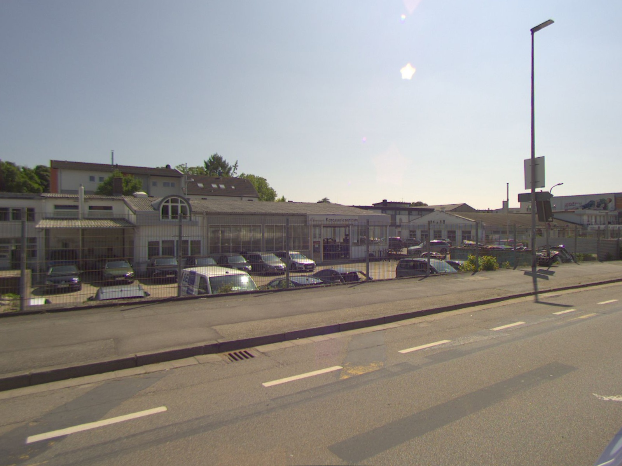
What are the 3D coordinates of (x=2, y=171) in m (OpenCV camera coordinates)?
(-48.97, -9.54, 64.06)

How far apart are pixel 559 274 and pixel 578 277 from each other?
546mm

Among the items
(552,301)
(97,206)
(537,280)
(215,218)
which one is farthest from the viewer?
(97,206)

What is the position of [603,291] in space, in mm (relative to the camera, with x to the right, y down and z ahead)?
(7897, 1530, 10011)

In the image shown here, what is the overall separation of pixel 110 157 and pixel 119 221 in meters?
41.5

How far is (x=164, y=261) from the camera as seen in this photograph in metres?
7.81

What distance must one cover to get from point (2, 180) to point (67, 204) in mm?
43381

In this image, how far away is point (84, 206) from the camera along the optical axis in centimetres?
3420

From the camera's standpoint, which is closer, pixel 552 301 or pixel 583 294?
pixel 552 301

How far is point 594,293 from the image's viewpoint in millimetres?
9716

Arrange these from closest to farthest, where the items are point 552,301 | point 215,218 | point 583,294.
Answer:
point 552,301, point 583,294, point 215,218

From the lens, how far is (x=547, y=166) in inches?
570

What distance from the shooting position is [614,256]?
19.3 metres

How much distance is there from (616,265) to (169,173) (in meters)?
64.5

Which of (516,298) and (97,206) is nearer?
(516,298)

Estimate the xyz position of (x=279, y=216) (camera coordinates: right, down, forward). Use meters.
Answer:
(-2.85, -1.50, 35.49)

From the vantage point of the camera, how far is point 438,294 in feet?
29.3

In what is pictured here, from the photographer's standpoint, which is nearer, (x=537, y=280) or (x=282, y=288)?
(x=282, y=288)

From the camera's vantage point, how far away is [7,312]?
23.2 feet

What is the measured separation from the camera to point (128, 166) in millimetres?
67973

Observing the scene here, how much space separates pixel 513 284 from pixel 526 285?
1.10 feet

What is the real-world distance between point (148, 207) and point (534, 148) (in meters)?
27.6

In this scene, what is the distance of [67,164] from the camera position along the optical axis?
62008 mm
